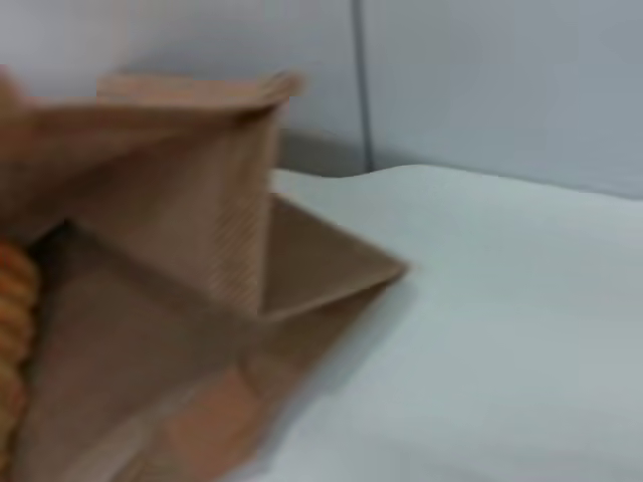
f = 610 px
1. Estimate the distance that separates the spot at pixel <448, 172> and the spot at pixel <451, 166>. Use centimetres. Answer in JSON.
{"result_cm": 0.4}
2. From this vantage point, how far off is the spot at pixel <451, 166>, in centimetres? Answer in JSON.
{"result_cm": 34.0}
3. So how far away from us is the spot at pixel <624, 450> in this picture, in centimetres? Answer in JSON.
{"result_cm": 23.2}
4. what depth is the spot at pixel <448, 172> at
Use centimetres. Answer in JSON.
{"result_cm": 33.9}
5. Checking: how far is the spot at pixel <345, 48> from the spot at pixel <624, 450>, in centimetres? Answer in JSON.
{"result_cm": 21.8}
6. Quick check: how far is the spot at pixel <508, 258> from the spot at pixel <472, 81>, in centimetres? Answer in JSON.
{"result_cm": 8.7}
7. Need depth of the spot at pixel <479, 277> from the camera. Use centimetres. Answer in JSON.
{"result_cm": 29.2}
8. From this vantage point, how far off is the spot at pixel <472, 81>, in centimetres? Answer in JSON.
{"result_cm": 29.4}
